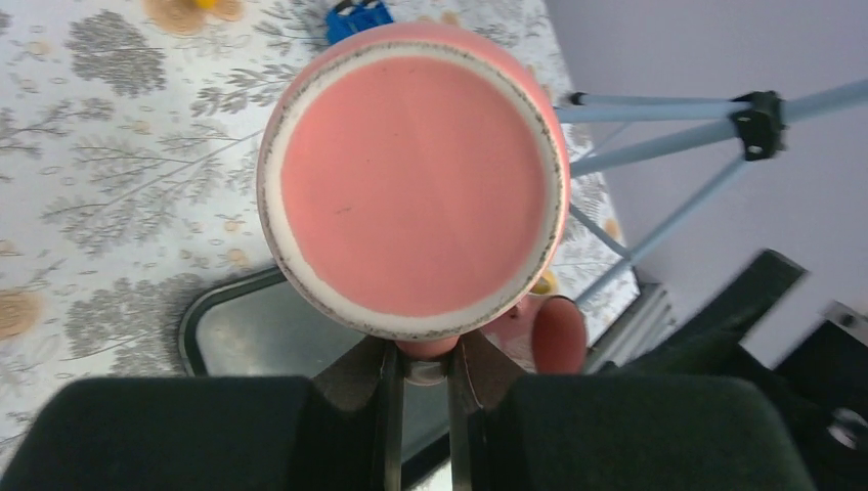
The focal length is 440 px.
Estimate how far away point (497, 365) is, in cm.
8.9
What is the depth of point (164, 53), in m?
0.341
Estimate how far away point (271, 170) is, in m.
0.080
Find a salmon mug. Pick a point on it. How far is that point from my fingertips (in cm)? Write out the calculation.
Where the fingertips would meet: pixel (429, 305), depth ~ 14.9 cm
Salmon mug: pixel (414, 164), depth ~ 7.9 cm
Forward = object depth - fingertip depth = 7.9 - 14.9 = -7.0 cm
Right of the fingertips ~ -0.2 cm
Down from the fingertips ~ -3.4 cm
Distance = sqrt(forward**2 + right**2 + down**2) = sqrt((-7.0)**2 + (-0.2)**2 + (-3.4)**2) = 7.8 cm
